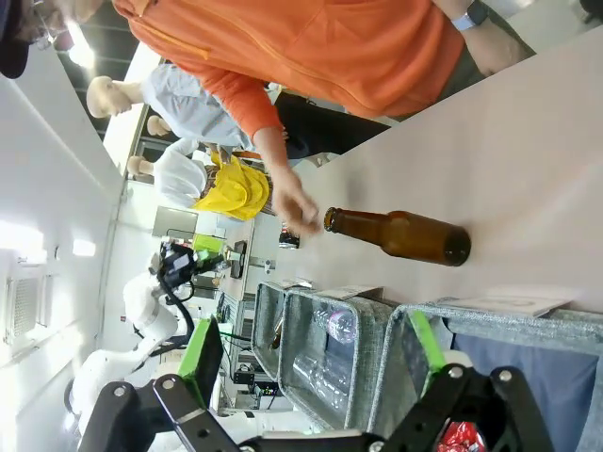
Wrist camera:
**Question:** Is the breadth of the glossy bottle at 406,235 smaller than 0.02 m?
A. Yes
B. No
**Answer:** B. No

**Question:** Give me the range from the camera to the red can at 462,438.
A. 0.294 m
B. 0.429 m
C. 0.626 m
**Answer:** A. 0.294 m

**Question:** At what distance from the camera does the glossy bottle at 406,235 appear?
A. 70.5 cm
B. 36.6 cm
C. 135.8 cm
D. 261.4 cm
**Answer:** B. 36.6 cm

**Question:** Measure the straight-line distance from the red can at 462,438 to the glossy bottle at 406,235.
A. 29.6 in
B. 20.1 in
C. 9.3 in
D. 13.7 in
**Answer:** C. 9.3 in

